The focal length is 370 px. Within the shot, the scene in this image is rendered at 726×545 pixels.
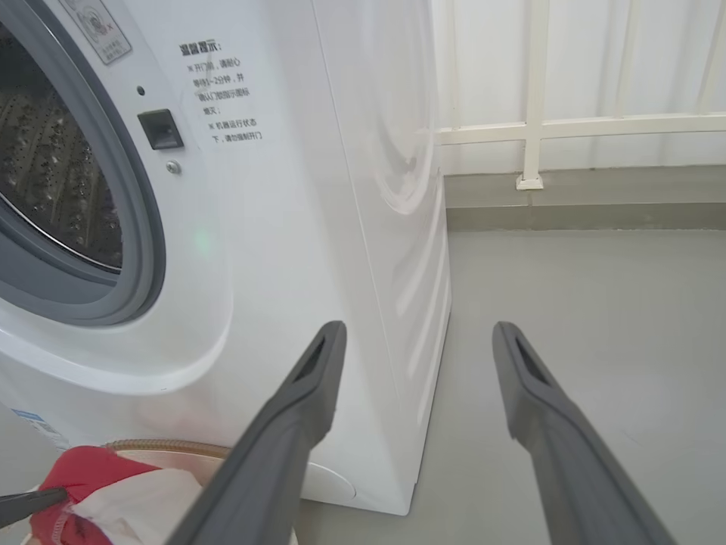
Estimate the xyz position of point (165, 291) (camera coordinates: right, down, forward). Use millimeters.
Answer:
(-155, 15, 307)

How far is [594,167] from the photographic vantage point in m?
0.969

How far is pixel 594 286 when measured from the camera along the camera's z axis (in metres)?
0.700

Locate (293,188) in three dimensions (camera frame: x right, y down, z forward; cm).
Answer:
(-3.6, -4.3, 19.2)

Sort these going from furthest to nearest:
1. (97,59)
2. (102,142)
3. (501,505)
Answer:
(501,505), (102,142), (97,59)

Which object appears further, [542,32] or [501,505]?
[542,32]

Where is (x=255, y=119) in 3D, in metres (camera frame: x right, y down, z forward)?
(-0.050, -0.072, 0.177)

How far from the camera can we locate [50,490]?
28.9 centimetres

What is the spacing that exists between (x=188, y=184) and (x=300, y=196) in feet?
0.282

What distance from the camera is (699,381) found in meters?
0.473

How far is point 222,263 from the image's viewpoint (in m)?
0.263

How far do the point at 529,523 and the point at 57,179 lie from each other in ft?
2.309

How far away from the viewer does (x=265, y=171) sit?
0.192 metres

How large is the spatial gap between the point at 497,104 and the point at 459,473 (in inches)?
32.82

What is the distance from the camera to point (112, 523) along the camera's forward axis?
0.895 feet

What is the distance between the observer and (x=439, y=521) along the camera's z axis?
0.406 m

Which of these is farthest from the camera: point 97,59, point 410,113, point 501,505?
point 501,505

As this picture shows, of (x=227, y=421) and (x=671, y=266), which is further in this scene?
(x=671, y=266)

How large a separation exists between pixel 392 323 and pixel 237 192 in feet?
0.560

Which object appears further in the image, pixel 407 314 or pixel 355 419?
pixel 407 314

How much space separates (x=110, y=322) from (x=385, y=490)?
30.0cm

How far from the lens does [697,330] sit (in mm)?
549

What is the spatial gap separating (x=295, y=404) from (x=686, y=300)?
80.7 centimetres
